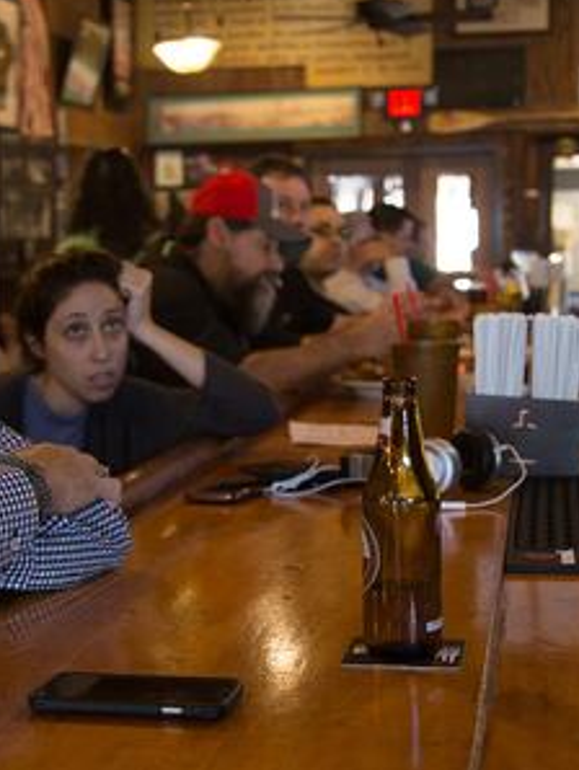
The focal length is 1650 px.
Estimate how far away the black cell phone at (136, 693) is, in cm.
143.5
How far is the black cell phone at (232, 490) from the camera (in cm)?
267.6
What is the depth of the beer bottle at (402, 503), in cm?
166.6
